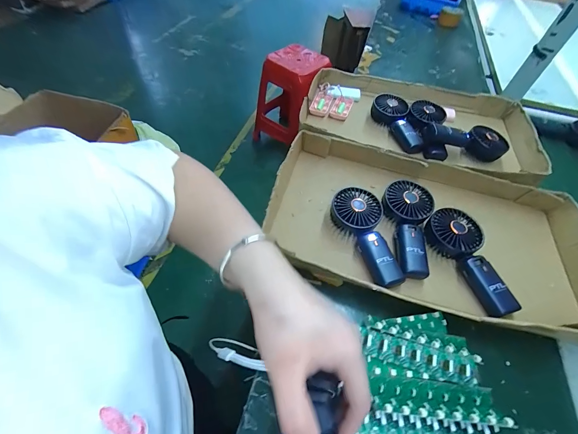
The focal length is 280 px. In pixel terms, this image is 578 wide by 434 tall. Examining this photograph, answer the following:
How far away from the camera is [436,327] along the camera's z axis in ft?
1.300

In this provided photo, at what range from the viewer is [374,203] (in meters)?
0.493

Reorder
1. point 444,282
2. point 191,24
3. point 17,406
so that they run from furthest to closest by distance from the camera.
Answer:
point 191,24, point 444,282, point 17,406

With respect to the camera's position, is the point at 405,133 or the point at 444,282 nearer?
the point at 444,282

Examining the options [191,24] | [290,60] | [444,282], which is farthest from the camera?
[191,24]

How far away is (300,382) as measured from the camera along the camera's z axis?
0.634 feet

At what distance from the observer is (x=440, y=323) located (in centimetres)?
40.0

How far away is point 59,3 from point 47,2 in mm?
69

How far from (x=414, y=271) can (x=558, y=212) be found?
13.03 inches

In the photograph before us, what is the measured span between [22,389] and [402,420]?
0.344 meters

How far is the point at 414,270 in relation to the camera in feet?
1.439

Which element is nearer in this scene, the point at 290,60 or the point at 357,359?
the point at 357,359

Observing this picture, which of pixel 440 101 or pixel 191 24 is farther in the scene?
pixel 191 24

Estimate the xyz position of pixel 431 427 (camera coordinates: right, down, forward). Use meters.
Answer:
(0.160, 0.236, 0.314)

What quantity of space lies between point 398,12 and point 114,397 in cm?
160.0

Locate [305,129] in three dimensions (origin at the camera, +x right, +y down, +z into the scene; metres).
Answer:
(0.035, -0.180, 0.574)

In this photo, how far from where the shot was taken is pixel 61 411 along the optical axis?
0.160 m

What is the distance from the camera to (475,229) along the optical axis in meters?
0.472

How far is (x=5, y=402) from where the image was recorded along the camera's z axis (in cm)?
14.0

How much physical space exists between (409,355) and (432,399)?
5.3 centimetres

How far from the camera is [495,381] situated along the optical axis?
1.231 feet

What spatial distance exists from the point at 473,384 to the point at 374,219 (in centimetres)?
25.4

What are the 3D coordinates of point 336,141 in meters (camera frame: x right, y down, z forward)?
(0.097, -0.153, 0.568)
